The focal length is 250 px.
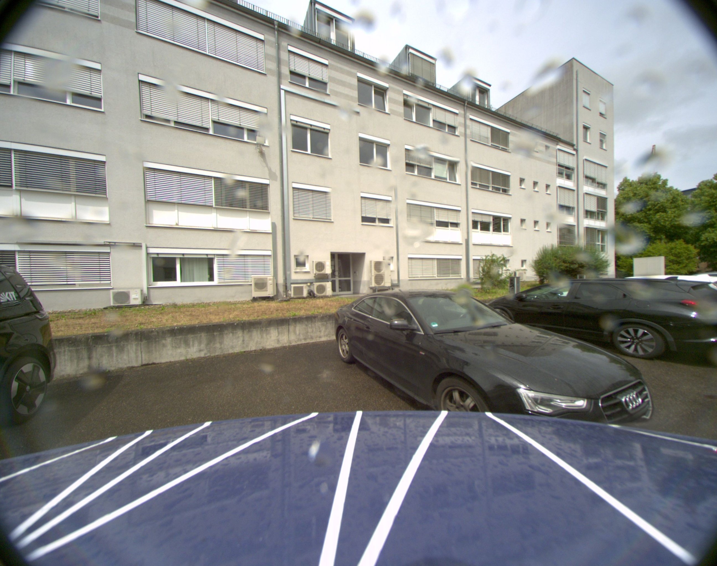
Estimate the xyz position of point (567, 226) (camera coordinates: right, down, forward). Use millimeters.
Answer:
(17581, -5014, 21351)

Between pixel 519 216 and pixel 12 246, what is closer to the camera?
pixel 12 246

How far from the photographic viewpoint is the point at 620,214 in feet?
102

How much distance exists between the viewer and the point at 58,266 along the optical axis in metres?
8.04

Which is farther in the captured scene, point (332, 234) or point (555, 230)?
point (555, 230)

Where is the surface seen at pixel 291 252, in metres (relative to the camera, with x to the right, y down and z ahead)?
(-3.04, -1.49, 11.17)

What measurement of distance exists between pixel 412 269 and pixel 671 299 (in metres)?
10.3

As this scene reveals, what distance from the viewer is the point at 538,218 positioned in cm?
1948

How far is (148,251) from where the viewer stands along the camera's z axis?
9035 millimetres

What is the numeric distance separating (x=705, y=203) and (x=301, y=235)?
49830mm

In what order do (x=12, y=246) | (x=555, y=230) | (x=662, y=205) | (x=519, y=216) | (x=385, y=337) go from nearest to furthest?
(x=385, y=337) → (x=12, y=246) → (x=519, y=216) → (x=555, y=230) → (x=662, y=205)

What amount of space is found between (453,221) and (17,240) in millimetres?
18175

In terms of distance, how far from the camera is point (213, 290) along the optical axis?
9.93 metres

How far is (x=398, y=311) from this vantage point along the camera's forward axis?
11.2 feet

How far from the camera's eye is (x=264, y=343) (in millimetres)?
5587

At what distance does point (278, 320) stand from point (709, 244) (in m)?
42.7

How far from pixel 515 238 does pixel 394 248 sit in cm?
1047

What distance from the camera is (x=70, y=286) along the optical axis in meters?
8.07

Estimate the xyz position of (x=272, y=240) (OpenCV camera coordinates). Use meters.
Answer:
(-3.74, -1.93, 10.75)

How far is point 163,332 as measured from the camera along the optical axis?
526 cm

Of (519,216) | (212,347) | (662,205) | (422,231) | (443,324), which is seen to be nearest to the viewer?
(443,324)

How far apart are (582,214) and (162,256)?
1203 inches

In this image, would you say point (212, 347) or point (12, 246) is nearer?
point (212, 347)
